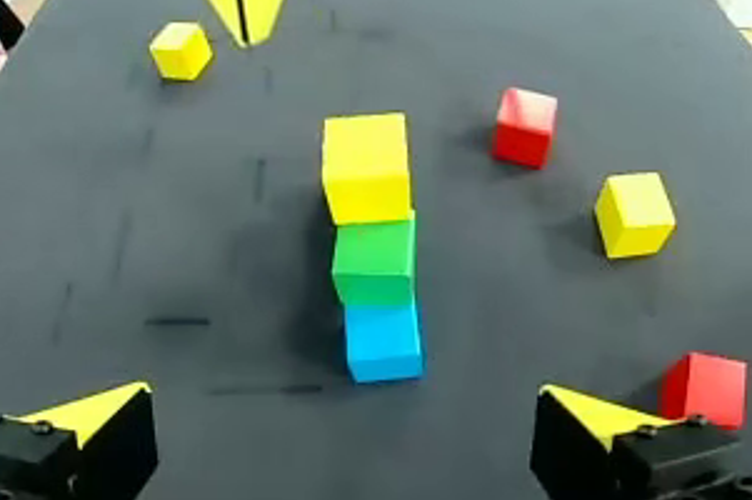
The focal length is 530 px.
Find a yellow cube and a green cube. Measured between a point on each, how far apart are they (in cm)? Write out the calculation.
Yellow cube: pixel (635, 221), depth ≈ 21.8 cm
Green cube: pixel (376, 253), depth ≈ 19.5 cm
Difference across the image ≈ 12.4 cm
Depth difference = 21.8 − 19.5 = 2.3 cm
Straight-line distance = √(difference across the image² + depth difference²) = √(12.4² + 2.3²) = 12.6 cm
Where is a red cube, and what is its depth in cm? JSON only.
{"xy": [525, 121], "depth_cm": 26.2}
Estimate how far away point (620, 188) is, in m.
0.229
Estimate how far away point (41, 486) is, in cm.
6.1
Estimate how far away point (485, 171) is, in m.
0.284
